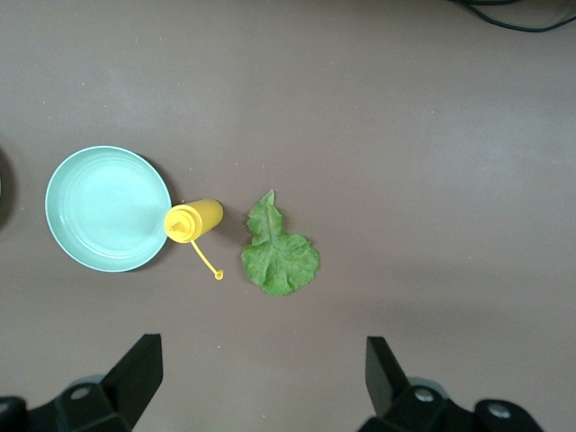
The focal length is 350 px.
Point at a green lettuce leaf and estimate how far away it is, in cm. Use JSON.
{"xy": [281, 261], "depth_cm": 56.2}
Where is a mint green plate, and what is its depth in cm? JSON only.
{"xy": [109, 204], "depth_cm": 55.8}
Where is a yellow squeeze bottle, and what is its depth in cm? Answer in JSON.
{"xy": [186, 220], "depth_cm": 41.3}
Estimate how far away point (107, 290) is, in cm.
58.4
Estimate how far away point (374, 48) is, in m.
0.53
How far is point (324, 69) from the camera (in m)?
0.53
